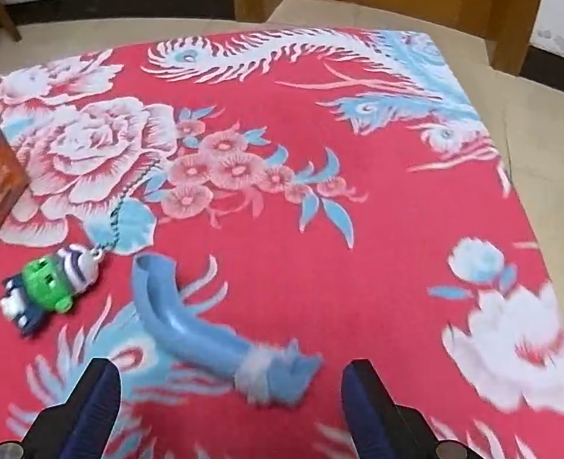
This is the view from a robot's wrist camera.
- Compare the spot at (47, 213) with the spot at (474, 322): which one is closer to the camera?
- the spot at (474, 322)
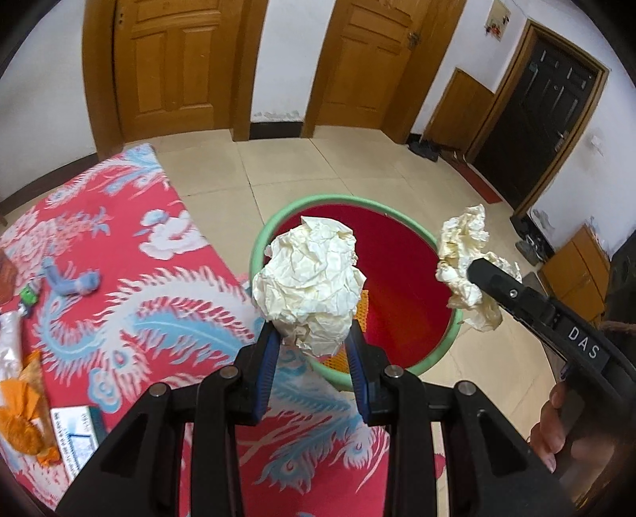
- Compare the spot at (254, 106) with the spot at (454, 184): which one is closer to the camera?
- the spot at (254, 106)
